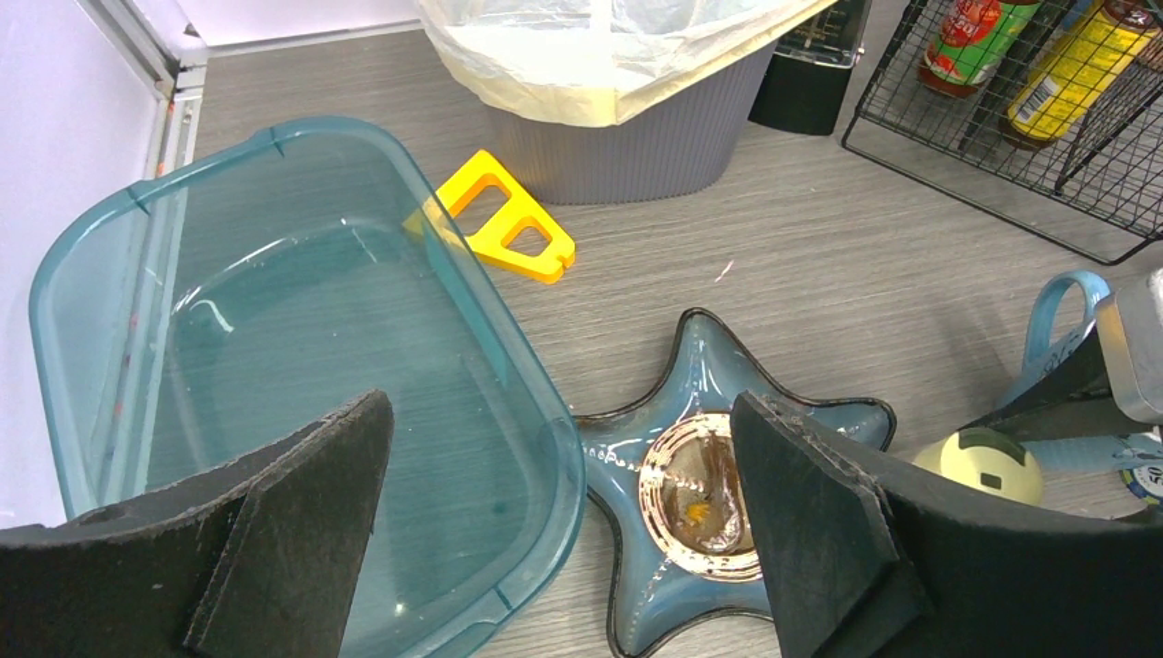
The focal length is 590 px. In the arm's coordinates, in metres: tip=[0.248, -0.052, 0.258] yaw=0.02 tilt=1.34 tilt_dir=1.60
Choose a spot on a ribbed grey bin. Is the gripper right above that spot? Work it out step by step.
Ribbed grey bin: at (648, 158)
Where the gripper would land: (581, 519)
Error right in the image ≈ 0.048 m
Error up in the image ≈ 0.260 m
Image right, in the arm's axes = (cos(yaw), sin(yaw)) = (cos(0.02), sin(0.02)) = (1.000, 0.020)
Image up, in the arm's axes = (-sin(yaw), cos(yaw)) = (-0.020, 1.000)
Move = error right * image right + error up * image up = 0.048 * (1.000, 0.020) + 0.260 * (-0.020, 1.000) = (0.043, 0.261) m
New position = tip + move = (0.248, -0.052) + (0.043, 0.261) = (0.291, 0.209) m
Length of the move = sqrt(0.043^2 + 0.261^2) = 0.265 m
Lined up (within 0.02 m)? 0.265 >= 0.02, so no
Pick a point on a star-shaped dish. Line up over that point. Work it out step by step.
Star-shaped dish: at (660, 455)
Where the gripper would land: (581, 519)
Error right in the image ≈ 0.049 m
Error up in the image ≈ 0.051 m
Image right, in the arm's axes = (cos(yaw), sin(yaw)) = (cos(0.02), sin(0.02)) = (1.000, 0.020)
Image up, in the arm's axes = (-sin(yaw), cos(yaw)) = (-0.020, 1.000)
Move = error right * image right + error up * image up = 0.049 * (1.000, 0.020) + 0.051 * (-0.020, 1.000) = (0.048, 0.052) m
New position = tip + move = (0.248, -0.052) + (0.048, 0.052) = (0.296, 0.000) m
Length of the move = sqrt(0.048^2 + 0.052^2) = 0.071 m
Lined up before moving (within 0.02 m)? 0.071 >= 0.02, so no
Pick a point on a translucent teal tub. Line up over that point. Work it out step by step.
Translucent teal tub: at (244, 298)
Where the gripper would land: (581, 519)
Error right in the image ≈ -0.262 m
Error up in the image ≈ 0.178 m
Image right, in the arm's axes = (cos(yaw), sin(yaw)) = (cos(0.02), sin(0.02)) = (1.000, 0.020)
Image up, in the arm's axes = (-sin(yaw), cos(yaw)) = (-0.020, 1.000)
Move = error right * image right + error up * image up = -0.262 * (1.000, 0.020) + 0.178 * (-0.020, 1.000) = (-0.266, 0.173) m
New position = tip + move = (0.248, -0.052) + (-0.266, 0.173) = (-0.018, 0.121) m
Length of the move = sqrt((-0.266)^2 + 0.173^2) = 0.317 m
Lined up before moving (within 0.02 m)? 0.317 >= 0.02, so no
